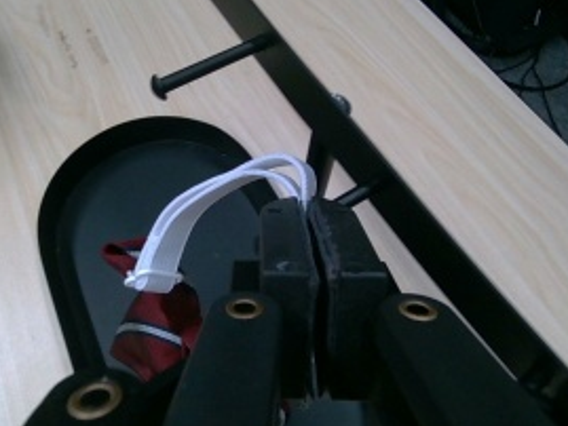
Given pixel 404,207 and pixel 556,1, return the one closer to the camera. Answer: pixel 404,207
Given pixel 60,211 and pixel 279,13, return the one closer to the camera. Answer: pixel 60,211
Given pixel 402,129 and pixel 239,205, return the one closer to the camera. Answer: pixel 239,205
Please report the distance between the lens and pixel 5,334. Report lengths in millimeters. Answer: 282 mm
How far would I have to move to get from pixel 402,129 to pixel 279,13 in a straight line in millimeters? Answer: 170 mm
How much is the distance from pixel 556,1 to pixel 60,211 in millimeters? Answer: 1537 mm
